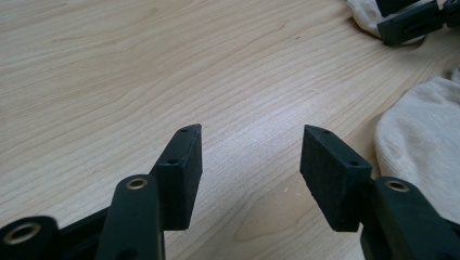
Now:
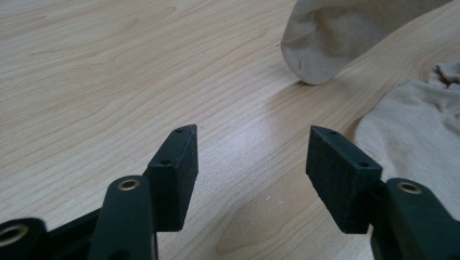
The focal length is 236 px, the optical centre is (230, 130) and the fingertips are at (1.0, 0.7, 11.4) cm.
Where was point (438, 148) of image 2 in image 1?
out of view
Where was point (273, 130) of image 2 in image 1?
[292, 123]
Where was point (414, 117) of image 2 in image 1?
[437, 115]
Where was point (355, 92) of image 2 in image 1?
[375, 88]
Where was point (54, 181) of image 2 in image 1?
[78, 165]
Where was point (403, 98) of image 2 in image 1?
[425, 95]
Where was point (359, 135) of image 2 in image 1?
[380, 132]
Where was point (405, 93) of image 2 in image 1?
[427, 91]
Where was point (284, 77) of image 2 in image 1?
[304, 71]
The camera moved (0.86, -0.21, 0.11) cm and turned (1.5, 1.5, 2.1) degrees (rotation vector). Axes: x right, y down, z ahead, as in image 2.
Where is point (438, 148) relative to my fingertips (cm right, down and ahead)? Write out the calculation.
Match in image 1: out of view, so can't triangulate
Depth ≈ 15.2 cm
Right of the camera ≈ 13.6 cm
Down from the camera ≈ 1.2 cm
Offset = (right, down, depth) − fingertips = (13.6, 1.2, 15.2) − (1.0, 0.7, 11.4) = (12.6, 0.5, 3.8) cm
Would closing now pinch that exact spot? no
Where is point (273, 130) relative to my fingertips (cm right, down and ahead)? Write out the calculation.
Match in image 1: (292, 123)
Lens distortion: small
With the camera's turn undone = (292, 123) rotated by (-1.5, -1.5, -2.1) degrees = (285, 127)
Shift in x = 285 − 273 = 12 px
Pixels from centre = 285 − 230 = 55 px
Depth = (focal length × move right − pixels from centre × move ahead) / shift = (236 × 0.86 − 55 × 0.11) / 12 = (202.96 − 6.05) / 12 = 196.91 / 12 = 16.4 cm
Right of the camera = (x − centre x) × depth / focal length = (273 − 230) × 16.4 / 236 = 3.0 cm
Down from the camera = (y − centre y) × depth / focal length = (130 − 130) × 16.4 / 236 = 0.0 cm
Offset = (right, down, depth) − fingertips = (3.0, 0.0, 16.4) − (1.0, 0.7, 11.4) = (2.0, -0.7, 5.0) cm
Would closing now pinch that exact spot? no
